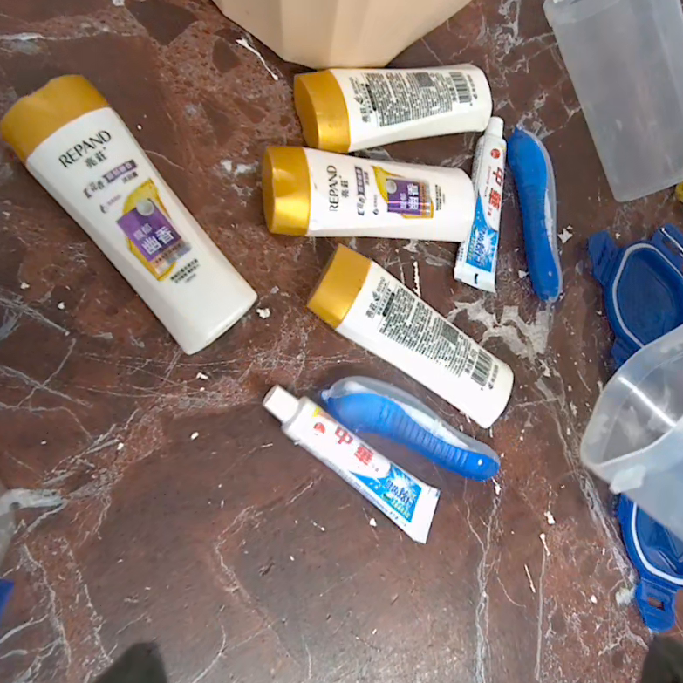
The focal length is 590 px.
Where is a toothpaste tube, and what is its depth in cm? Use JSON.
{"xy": [477, 256], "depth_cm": 35.4}
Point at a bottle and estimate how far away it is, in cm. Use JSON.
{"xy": [70, 136], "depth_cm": 24.4}
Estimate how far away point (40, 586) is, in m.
0.233
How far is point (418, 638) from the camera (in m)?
0.303
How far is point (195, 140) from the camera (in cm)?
29.5
